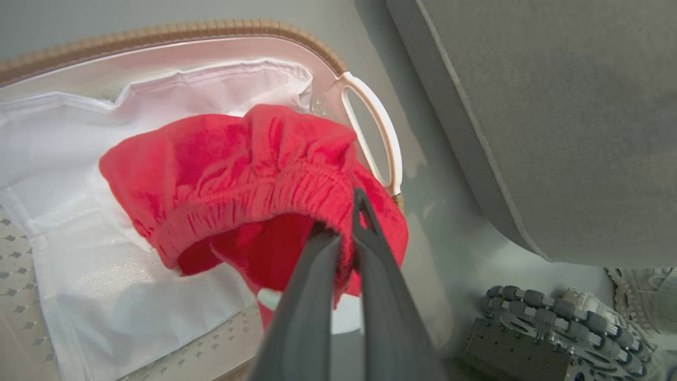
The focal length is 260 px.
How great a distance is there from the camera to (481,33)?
27.9 cm

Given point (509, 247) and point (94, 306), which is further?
point (509, 247)

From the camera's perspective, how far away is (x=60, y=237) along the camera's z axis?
7.75 inches

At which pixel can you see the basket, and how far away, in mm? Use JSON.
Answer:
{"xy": [158, 32], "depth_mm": 161}

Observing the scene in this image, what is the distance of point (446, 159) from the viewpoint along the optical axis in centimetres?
46.0

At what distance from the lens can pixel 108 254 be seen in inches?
8.29

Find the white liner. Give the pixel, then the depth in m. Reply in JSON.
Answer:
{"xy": [106, 265], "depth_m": 0.207}

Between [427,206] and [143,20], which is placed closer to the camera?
[143,20]

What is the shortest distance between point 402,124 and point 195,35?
0.329 meters

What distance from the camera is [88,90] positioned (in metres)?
0.171

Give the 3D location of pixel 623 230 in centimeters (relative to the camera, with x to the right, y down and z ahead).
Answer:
(28.7, 4.9, 24.5)

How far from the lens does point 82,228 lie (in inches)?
8.13

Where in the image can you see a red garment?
(227, 169)

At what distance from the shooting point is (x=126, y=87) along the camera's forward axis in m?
0.181

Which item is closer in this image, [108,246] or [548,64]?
[108,246]

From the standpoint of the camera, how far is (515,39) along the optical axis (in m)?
0.255

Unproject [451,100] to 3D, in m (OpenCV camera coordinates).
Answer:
(0.155, -0.111, 0.352)

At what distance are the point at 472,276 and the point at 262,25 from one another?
48.2 cm

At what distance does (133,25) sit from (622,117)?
1.706 feet

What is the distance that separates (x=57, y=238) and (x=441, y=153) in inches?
19.58
